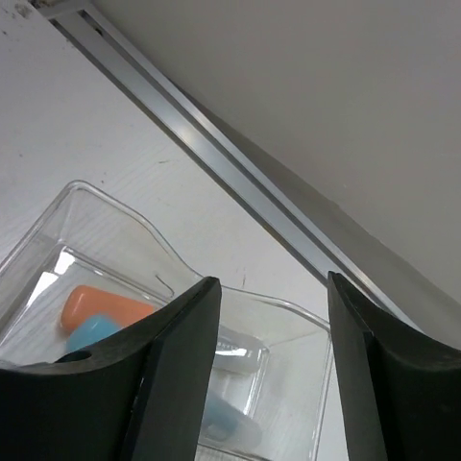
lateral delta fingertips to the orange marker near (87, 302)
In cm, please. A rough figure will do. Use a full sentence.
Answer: Seen from the wrist camera, the orange marker near (87, 302) is offset from the fingertips by 10 cm to the left.
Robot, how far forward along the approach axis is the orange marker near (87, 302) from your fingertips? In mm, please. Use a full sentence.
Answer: Ignoring sideways offset, the orange marker near (87, 302) is ahead of the fingertips along the tool axis by 15 mm.
